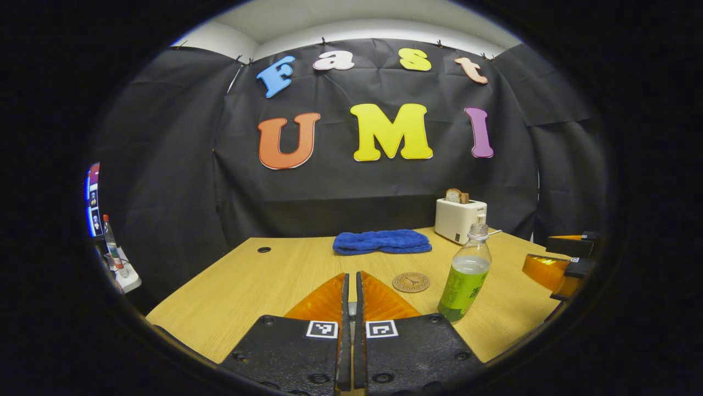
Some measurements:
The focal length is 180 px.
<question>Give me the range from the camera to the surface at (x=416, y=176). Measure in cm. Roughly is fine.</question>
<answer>68 centimetres</answer>
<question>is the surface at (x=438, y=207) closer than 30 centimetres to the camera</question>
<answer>No</answer>
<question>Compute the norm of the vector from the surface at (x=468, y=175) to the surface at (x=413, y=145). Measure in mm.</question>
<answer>299 millimetres</answer>
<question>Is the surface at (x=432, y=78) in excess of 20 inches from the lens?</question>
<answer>Yes</answer>
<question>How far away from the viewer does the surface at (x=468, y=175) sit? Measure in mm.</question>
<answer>661 millimetres</answer>
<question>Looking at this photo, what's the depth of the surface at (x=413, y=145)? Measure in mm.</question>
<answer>677 millimetres</answer>
